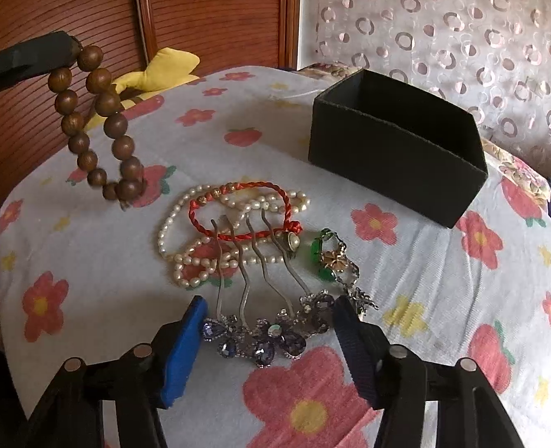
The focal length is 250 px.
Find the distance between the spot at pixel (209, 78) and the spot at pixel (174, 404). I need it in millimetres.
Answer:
The distance is about 424 mm.
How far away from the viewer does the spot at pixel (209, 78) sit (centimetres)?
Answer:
Approximately 35.8 cm.
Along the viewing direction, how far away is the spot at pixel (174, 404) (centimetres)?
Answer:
I'd estimate 8.9 cm.
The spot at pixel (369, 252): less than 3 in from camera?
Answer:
nope
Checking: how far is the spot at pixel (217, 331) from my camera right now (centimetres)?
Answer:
10.3 cm from the camera.
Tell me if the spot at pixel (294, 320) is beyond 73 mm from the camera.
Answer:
yep
